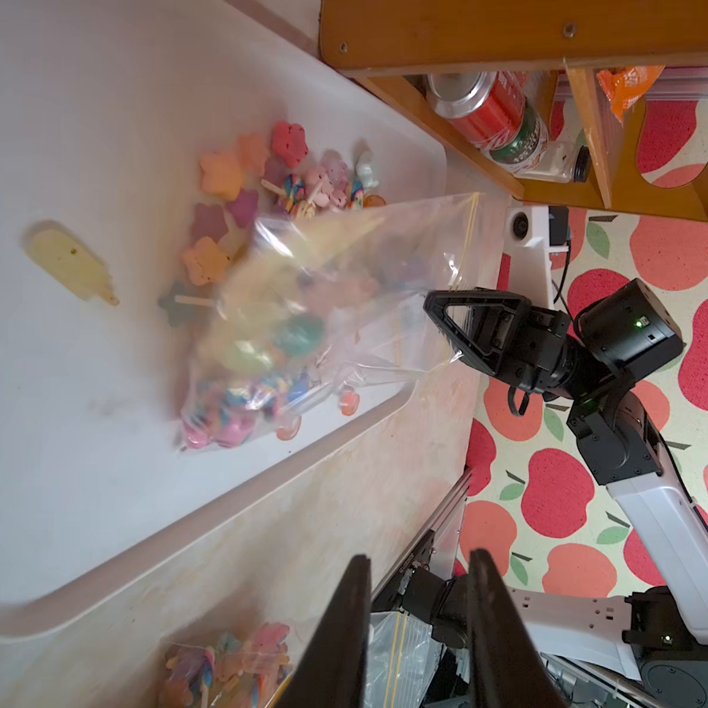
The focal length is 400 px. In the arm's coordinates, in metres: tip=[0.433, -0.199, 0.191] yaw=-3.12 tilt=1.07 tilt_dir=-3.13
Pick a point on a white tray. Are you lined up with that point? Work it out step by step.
White tray: pixel (36, 111)
Going straight down, the gripper lands at: (59, 380)
Error right in the picture ≈ 0.024 m, after correcting for the viewing angle (in raw pixels, the point is left of the landing spot)
Error up in the picture ≈ 0.096 m
Picture right, in the arm's axes = (cos(yaw), sin(yaw)) = (cos(-3.12), sin(-3.12)) = (-1.000, -0.022)
Picture up, in the arm's axes = (-sin(yaw), cos(yaw)) = (0.022, -1.000)
Move = error right × picture right + error up × picture up = 0.024 × (-1.000, -0.022) + 0.096 × (0.022, -1.000) = (-0.022, -0.097) m
New position = tip + move = (0.433, -0.199) + (-0.022, -0.097) = (0.411, -0.296) m
Distance to move = √((-0.022)² + (-0.097)²) = 0.099 m
Lined up (within 0.02 m)? 0.099 ≥ 0.02, so no
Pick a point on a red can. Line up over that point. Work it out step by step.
Red can: pixel (480, 99)
Going straight down, the gripper lands at: (59, 380)
Error right in the picture ≈ 0.282 m
Error up in the picture ≈ 0.109 m
Picture right, in the arm's axes = (cos(yaw), sin(yaw)) = (cos(-3.12), sin(-3.12)) = (-1.000, -0.022)
Picture up, in the arm's axes = (-sin(yaw), cos(yaw)) = (0.022, -1.000)
Move = error right × picture right + error up × picture up = 0.282 × (-1.000, -0.022) + 0.109 × (0.022, -1.000) = (-0.280, -0.115) m
New position = tip + move = (0.433, -0.199) + (-0.280, -0.115) = (0.153, -0.314) m
Distance to move = √((-0.280)² + (-0.115)²) = 0.303 m
Lined up before moving (within 0.02 m)? 0.303 ≥ 0.02, so no
